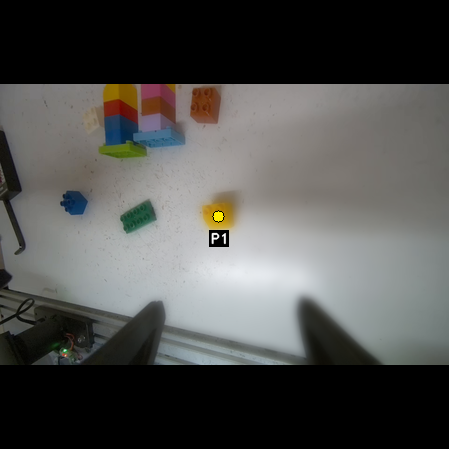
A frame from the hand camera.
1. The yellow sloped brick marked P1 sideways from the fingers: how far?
1.3 cm to the left
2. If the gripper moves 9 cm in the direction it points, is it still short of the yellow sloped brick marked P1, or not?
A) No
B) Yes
B) Yes
